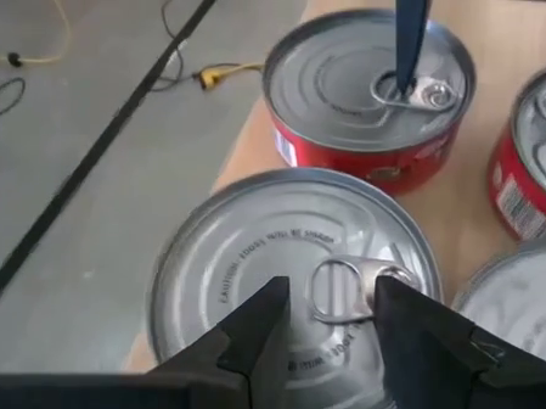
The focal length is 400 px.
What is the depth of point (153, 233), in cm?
136.1
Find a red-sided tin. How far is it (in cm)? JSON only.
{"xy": [355, 132], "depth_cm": 14.8}
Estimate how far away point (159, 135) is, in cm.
161.8
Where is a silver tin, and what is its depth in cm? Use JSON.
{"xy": [292, 217], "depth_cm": 12.5}
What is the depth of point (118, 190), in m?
1.49
